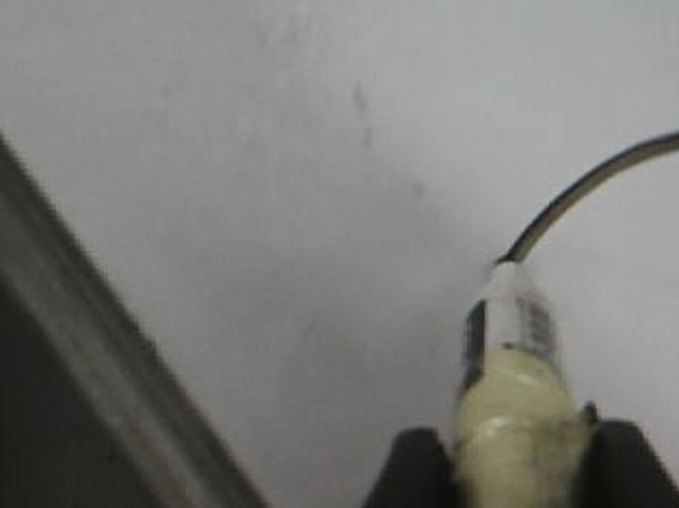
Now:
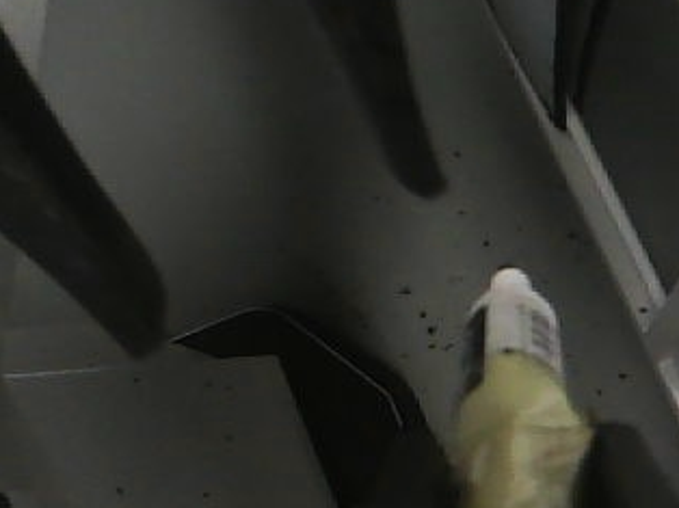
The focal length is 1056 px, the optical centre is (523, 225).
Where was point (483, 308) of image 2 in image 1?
moved
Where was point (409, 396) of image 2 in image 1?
out of view
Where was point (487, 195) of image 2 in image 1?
hidden
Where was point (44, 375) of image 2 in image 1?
out of view
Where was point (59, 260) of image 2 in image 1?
moved
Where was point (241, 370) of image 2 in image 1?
out of view
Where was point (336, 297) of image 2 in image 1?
out of view
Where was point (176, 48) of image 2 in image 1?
out of view
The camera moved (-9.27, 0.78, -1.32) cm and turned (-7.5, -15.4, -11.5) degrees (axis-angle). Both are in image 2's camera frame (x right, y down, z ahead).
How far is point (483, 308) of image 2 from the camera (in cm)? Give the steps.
In image 1: it moved, so can't triangulate
Depth by eye ≈ 16.1 cm
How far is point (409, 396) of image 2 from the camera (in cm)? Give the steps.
In image 1: out of view, so can't triangulate
Depth by eye ≈ 109.4 cm
